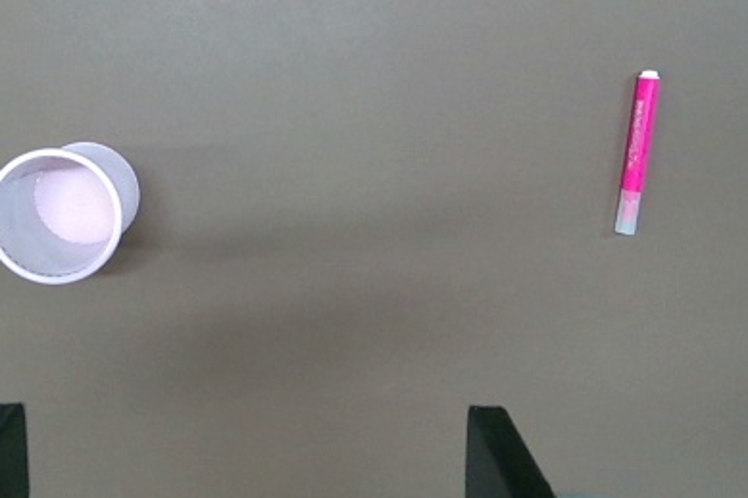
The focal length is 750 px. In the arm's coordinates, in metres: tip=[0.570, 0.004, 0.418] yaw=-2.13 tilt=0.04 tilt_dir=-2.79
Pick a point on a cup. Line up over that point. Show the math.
Cup: at (56, 204)
Going straight down, the gripper lands at: (267, 160)
Gap right in the picture ≈ -0.161 m
Gap up in the picture ≈ -0.027 m
Picture right, in the arm's axes = (cos(yaw), sin(yaw)) = (cos(-2.13), sin(-2.13)) = (-0.531, -0.848)
Picture up, in the arm's axes = (-sin(yaw), cos(yaw)) = (0.848, -0.531)
Move = gap right × picture right + gap up × picture up = -0.161 × (-0.531, -0.848) + (-0.027) × (0.848, -0.531) = (0.063, 0.151) m
Goal = tip + move = (0.570, 0.004) + (0.063, 0.151) = (0.633, 0.155) m
Distance to move = √(0.063² + 0.151²) = 0.164 m
Lined up before moving (within 0.02 m)? 0.164 ≥ 0.02, so no
